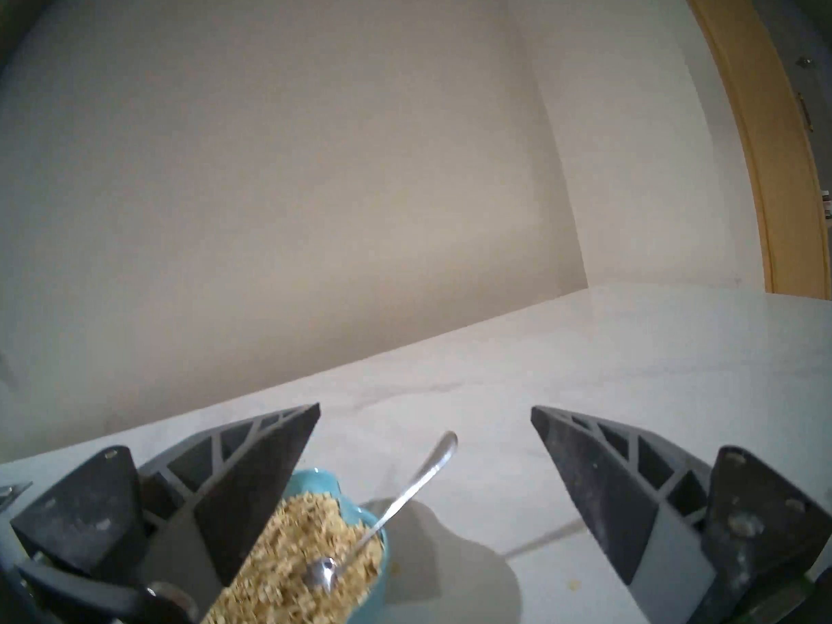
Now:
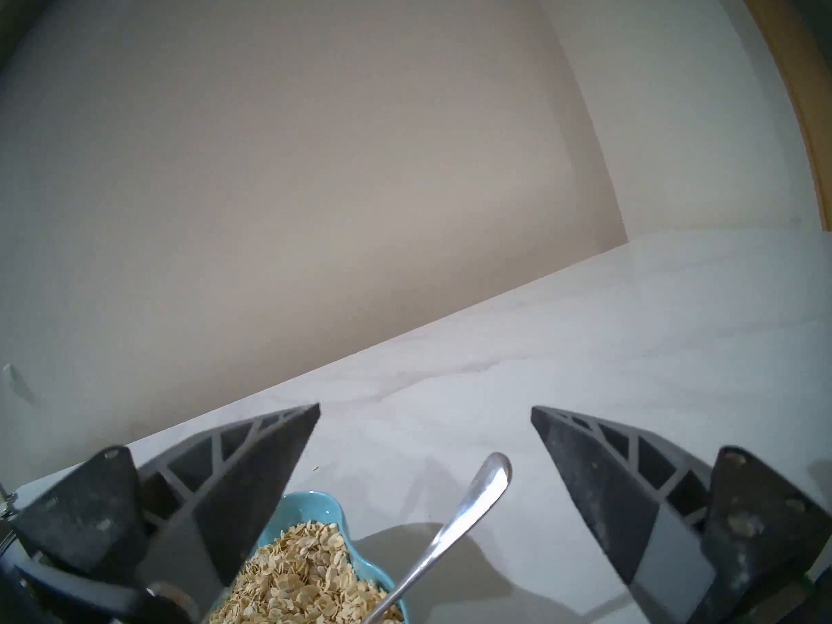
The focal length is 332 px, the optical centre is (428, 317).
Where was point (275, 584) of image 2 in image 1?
[281, 534]
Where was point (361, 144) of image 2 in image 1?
[358, 179]
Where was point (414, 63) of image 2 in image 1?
[413, 111]
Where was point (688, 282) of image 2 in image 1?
[625, 330]
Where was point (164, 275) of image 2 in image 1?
[160, 277]
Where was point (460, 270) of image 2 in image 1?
[437, 300]
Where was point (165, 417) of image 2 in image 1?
[144, 413]
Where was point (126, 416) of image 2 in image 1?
[106, 408]
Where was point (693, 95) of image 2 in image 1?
[655, 165]
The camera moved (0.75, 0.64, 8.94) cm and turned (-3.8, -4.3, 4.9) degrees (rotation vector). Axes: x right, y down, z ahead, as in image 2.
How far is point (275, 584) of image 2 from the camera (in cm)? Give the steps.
Same point in image 1: (281, 534)
Lens distortion: too large to triangulate
Depth by eye ≈ 16.9 cm
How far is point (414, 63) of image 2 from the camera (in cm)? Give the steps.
Same point in image 1: (413, 111)
Lens distortion: too large to triangulate
Depth by eye ≈ 80.9 cm
